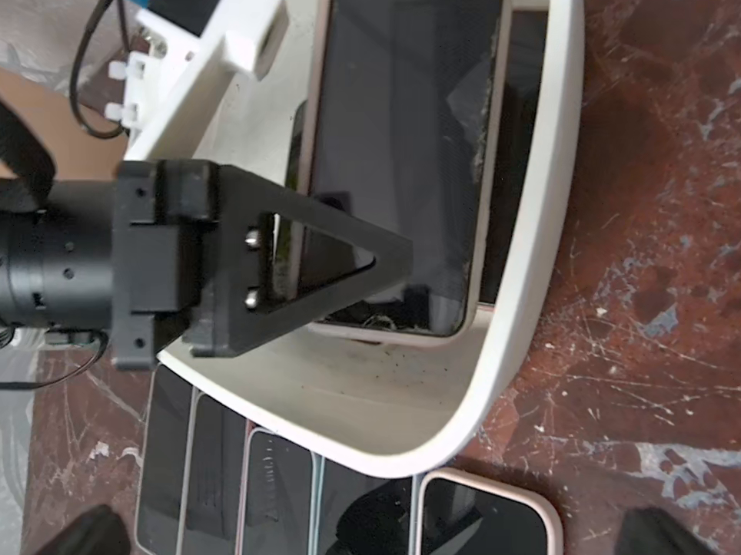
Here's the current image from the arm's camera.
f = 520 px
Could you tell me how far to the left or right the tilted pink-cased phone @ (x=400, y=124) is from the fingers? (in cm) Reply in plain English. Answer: The left-right offset of the tilted pink-cased phone @ (x=400, y=124) with respect to the end effector is 1.2 centimetres right.
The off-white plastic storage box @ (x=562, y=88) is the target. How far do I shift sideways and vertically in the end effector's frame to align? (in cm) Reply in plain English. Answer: The sideways and vertical offset from the gripper's axis to the off-white plastic storage box @ (x=562, y=88) is 6.9 centimetres right and 4.6 centimetres up.
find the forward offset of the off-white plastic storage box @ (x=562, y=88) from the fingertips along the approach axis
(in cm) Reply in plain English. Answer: Along where the gripper points, the separation between its tips and the off-white plastic storage box @ (x=562, y=88) is 13.0 centimetres.
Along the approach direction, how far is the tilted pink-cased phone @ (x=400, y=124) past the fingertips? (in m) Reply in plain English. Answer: Counting only the direction the gripper points, the tilted pink-cased phone @ (x=400, y=124) is ahead of the jaw tips by 0.186 metres.
